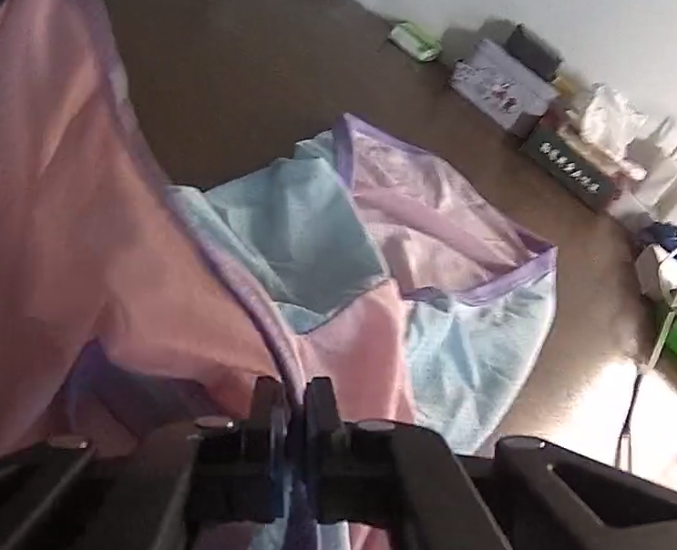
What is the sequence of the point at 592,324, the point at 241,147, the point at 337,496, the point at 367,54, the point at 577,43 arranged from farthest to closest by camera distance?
the point at 577,43
the point at 367,54
the point at 592,324
the point at 241,147
the point at 337,496

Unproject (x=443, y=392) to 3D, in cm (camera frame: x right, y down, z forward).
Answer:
(4.4, 4.9, 27.8)

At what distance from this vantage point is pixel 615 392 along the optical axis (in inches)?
15.14

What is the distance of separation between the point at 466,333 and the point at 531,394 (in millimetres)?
54

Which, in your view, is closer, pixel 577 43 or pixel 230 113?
pixel 230 113

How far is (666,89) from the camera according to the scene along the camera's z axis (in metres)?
0.685

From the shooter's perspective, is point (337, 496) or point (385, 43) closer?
point (337, 496)

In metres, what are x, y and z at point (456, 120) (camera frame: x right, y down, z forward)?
(0.111, -0.143, 0.613)

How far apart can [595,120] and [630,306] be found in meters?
0.220

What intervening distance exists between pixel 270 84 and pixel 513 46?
0.348 meters

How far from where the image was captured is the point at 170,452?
8.4 centimetres

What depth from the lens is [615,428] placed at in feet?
1.161

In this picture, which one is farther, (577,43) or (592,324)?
(577,43)

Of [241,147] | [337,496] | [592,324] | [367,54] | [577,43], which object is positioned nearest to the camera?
[337,496]

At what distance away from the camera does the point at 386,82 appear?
58.9 centimetres

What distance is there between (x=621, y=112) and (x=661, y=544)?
67.3 centimetres

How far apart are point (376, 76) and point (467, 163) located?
12.0cm

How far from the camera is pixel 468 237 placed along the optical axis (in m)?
0.403

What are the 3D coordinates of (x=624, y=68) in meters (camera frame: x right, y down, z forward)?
(0.330, -0.229, 0.697)

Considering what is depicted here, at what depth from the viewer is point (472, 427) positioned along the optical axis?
27.3 cm

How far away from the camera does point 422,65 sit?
0.703 m

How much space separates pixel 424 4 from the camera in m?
0.760
